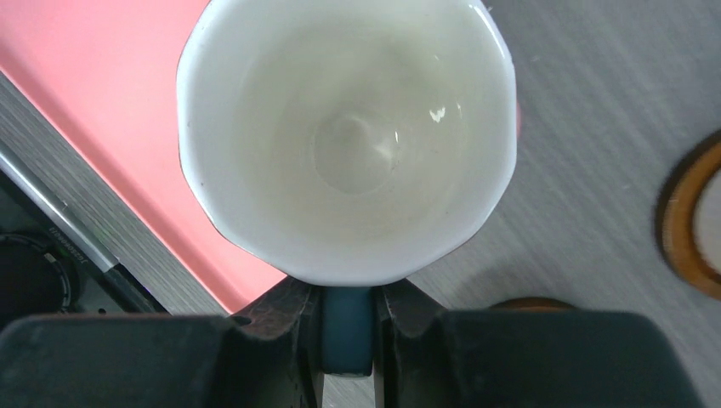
From the look of it, pixel (x=481, y=82) is 9.3cm from the camera.
The camera is separated from pixel (x=376, y=48) by 10.7cm.
Weighing pixel (x=227, y=40) against pixel (x=678, y=231) for camera distance, the nearer is pixel (x=227, y=40).
Of pixel (x=275, y=212) and pixel (x=71, y=82), the one with the larger depth is pixel (x=71, y=82).
The z-distance from the camera to pixel (x=127, y=80) is 22.6cm.
The real-world distance between pixel (x=227, y=40) and pixel (x=376, y=48) is approximately 4.2cm.
